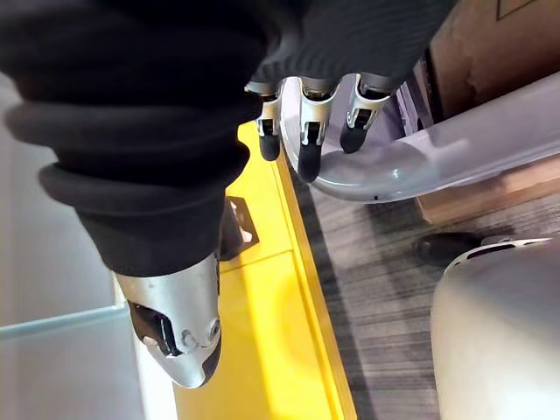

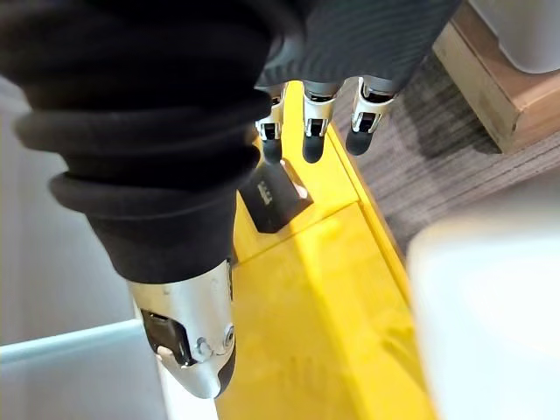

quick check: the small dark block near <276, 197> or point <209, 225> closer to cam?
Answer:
point <209, 225>
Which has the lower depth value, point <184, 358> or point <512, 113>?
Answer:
point <184, 358>
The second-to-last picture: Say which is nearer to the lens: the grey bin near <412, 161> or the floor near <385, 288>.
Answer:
grey bin
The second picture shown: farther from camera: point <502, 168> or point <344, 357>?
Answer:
point <502, 168>
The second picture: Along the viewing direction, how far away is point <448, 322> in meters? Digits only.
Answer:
0.175
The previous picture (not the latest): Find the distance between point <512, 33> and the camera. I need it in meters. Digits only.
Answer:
0.104
